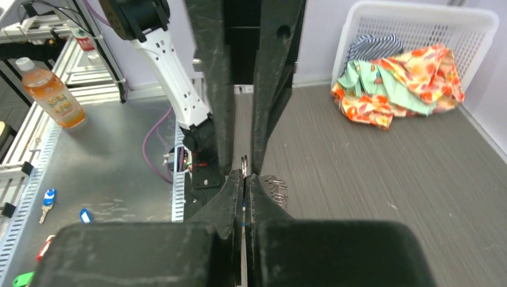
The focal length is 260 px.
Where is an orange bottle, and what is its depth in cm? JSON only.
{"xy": [50, 92], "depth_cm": 65.0}
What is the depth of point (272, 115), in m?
0.18
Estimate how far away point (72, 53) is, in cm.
97.8
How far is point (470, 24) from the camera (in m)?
0.64
